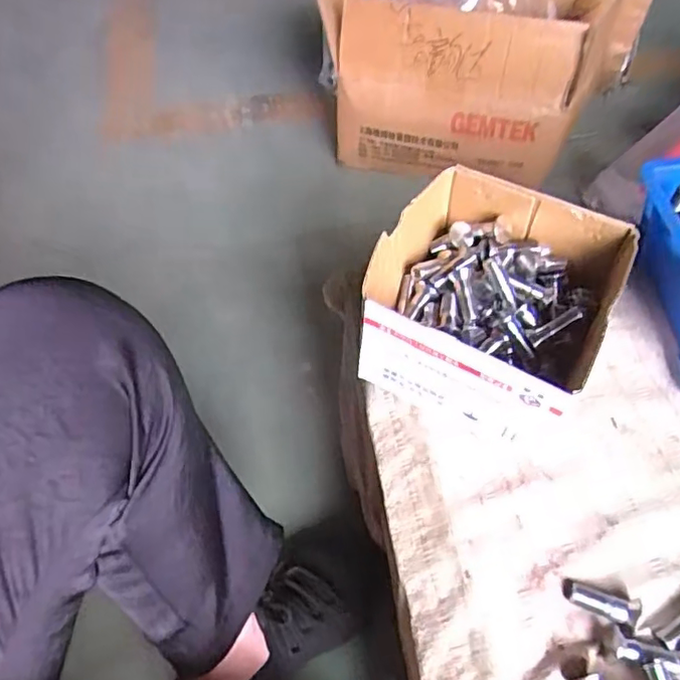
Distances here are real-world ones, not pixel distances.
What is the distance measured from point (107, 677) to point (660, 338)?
2.110 feet

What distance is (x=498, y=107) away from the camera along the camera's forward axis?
35.47 inches

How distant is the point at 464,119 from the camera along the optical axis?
0.927 m

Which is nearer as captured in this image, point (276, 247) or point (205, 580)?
point (205, 580)

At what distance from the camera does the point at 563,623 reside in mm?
327

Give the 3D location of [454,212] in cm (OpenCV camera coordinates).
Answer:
(8.4, -9.4, 44.3)

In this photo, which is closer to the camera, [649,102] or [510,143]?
[510,143]

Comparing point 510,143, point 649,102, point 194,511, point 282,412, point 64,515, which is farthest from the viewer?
point 649,102

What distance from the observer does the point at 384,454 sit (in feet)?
1.294

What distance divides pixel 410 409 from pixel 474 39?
66.5 cm

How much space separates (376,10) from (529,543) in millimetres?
792

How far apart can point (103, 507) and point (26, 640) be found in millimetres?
76

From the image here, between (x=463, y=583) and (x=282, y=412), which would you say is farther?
(x=282, y=412)

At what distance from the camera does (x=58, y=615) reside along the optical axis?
0.330 metres

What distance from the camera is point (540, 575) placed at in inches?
13.34

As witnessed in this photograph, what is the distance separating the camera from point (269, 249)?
39.17 inches

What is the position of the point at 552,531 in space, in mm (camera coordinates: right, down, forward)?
(126, 113, 354)

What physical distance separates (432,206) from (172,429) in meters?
0.235

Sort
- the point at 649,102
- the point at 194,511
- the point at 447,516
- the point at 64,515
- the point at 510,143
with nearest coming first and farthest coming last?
the point at 64,515 < the point at 447,516 < the point at 194,511 < the point at 510,143 < the point at 649,102

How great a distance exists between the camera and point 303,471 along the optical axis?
74.6 centimetres

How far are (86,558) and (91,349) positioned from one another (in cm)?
11.7

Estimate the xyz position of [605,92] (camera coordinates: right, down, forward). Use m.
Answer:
(0.531, -0.497, 1.201)

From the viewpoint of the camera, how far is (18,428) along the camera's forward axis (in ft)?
0.983
